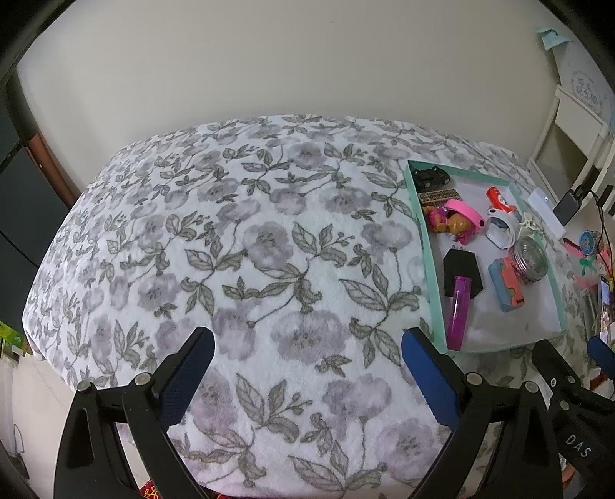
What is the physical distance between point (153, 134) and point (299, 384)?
0.814m

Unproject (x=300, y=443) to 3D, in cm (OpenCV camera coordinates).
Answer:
(-0.6, 16.7, 17.3)

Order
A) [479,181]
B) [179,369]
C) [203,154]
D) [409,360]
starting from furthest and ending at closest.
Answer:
[203,154]
[479,181]
[409,360]
[179,369]

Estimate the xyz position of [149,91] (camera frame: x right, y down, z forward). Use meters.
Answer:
(-0.470, -0.517, 0.441)

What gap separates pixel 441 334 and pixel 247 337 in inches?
7.68

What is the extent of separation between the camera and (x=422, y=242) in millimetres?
274

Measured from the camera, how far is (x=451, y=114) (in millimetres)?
401

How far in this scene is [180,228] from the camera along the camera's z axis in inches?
12.64

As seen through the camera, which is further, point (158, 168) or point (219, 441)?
point (158, 168)

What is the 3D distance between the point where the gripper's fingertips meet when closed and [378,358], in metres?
0.122

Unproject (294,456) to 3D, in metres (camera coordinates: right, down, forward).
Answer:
(-0.012, 0.180, 0.166)

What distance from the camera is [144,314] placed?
25.2 centimetres

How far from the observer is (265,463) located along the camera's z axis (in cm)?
16.2

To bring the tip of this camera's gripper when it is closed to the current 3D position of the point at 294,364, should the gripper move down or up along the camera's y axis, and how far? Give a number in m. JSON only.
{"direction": "down", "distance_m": 0.063}

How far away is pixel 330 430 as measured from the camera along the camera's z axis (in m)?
0.178

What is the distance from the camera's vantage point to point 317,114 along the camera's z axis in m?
0.480

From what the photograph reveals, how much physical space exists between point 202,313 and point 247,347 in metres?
0.070

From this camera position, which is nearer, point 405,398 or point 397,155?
point 405,398

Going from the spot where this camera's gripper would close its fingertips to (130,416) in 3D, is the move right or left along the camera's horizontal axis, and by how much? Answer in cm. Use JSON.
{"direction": "left", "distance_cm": 5.2}

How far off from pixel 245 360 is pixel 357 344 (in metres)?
0.114

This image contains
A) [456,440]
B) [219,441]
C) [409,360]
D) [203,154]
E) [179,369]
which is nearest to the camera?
[456,440]

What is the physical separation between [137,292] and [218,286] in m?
0.135

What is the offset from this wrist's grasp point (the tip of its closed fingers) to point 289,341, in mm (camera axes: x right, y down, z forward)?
(-17, 43, 98)

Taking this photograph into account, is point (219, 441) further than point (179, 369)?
Yes

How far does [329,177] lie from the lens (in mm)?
350

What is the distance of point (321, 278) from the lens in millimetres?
263

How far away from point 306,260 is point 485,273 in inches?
9.30
